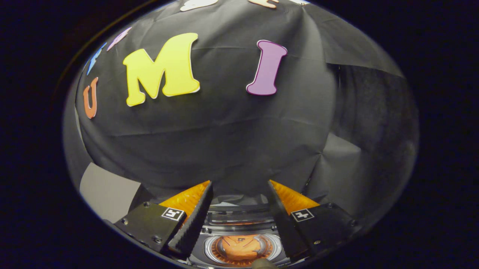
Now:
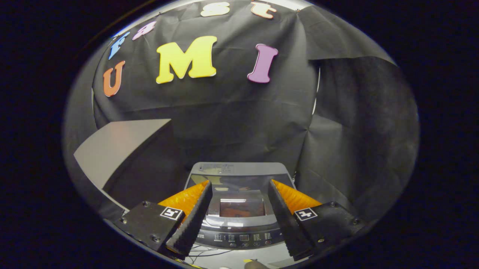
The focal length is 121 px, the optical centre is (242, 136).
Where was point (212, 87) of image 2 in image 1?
[198, 106]
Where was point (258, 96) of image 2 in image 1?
[260, 114]
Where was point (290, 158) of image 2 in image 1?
[298, 182]
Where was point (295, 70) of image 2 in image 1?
[309, 77]
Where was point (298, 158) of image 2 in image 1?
[307, 180]
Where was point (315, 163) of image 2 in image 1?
[325, 188]
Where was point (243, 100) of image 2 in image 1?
[241, 120]
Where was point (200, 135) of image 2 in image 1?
[191, 162]
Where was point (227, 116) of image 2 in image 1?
[222, 141]
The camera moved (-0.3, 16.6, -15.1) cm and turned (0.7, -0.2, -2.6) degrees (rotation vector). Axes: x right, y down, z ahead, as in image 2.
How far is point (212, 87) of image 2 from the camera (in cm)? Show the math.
Match in image 1: (198, 106)
Lens distortion: too large to triangulate
Depth ≈ 58.5 cm
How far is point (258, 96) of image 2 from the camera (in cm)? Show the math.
Match in image 1: (260, 114)
Lens distortion: too large to triangulate
Depth ≈ 66.6 cm
